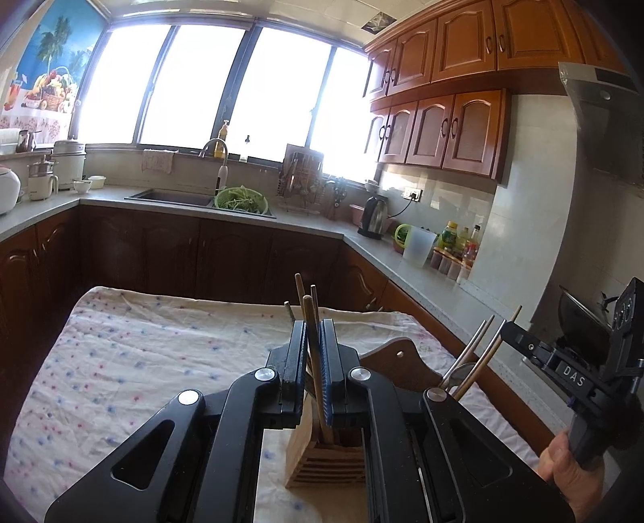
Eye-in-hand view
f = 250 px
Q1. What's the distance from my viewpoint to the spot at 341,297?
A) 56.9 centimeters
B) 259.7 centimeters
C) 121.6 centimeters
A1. C

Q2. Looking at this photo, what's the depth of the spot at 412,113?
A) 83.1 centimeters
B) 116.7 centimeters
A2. B

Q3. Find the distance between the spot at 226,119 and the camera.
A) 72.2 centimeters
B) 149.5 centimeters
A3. B

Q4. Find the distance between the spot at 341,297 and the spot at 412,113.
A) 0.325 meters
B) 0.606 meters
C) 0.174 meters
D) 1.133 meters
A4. D

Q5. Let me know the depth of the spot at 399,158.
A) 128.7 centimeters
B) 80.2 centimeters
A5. A

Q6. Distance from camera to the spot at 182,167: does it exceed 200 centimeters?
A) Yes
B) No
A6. B

